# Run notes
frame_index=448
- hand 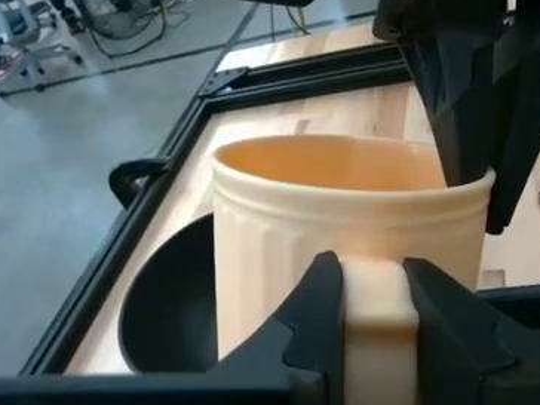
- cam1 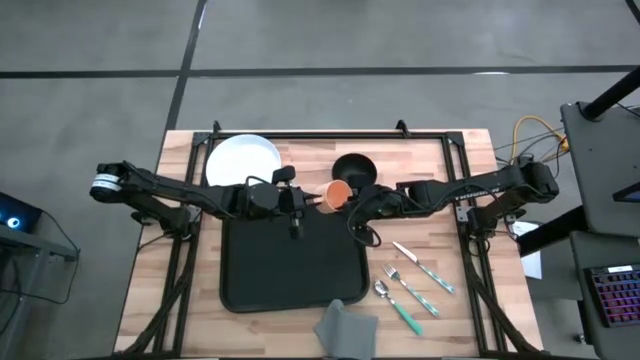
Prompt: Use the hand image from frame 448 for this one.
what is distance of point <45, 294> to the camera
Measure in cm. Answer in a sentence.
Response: The depth is 192.0 centimeters.

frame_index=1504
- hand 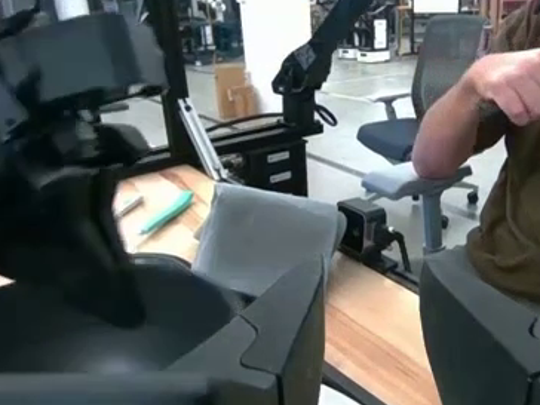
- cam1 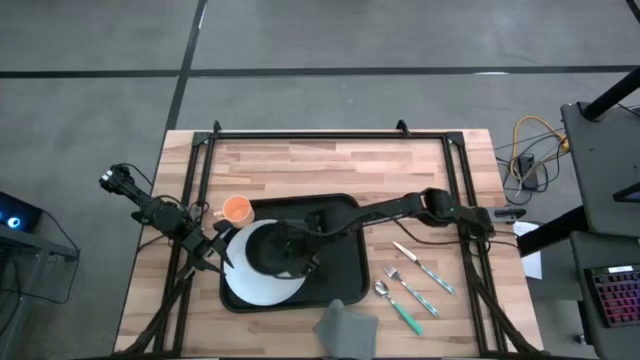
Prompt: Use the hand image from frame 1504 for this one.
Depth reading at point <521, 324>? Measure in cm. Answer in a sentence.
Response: That's 6.8 centimeters.

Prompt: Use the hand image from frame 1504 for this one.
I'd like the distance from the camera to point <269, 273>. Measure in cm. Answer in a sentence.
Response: I'd estimate 44.2 centimeters.

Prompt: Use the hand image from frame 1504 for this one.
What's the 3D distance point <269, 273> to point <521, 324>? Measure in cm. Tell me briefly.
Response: About 37.8 centimeters apart.

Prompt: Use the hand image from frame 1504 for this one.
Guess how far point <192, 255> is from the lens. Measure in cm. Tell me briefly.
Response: About 55.0 centimeters.

